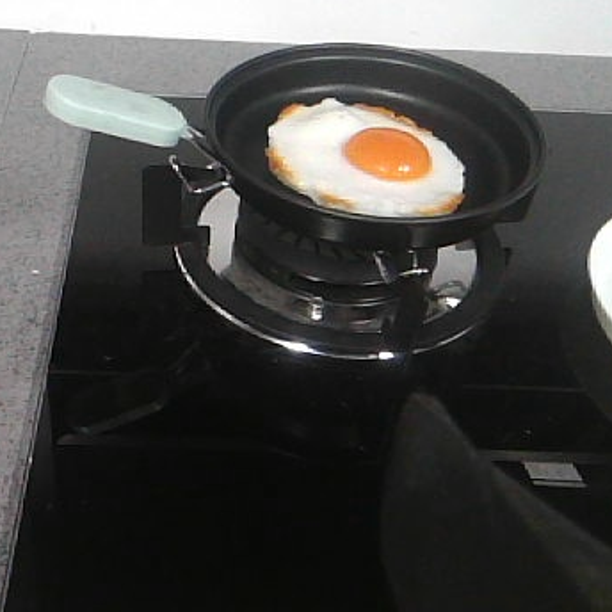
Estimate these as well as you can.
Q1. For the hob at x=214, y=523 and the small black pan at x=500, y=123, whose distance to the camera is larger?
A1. small black pan

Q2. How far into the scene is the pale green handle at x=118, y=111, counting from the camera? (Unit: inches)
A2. 15.1

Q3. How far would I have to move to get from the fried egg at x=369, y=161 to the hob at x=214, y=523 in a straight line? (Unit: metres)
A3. 0.187

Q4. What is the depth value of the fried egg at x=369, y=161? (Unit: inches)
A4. 16.5

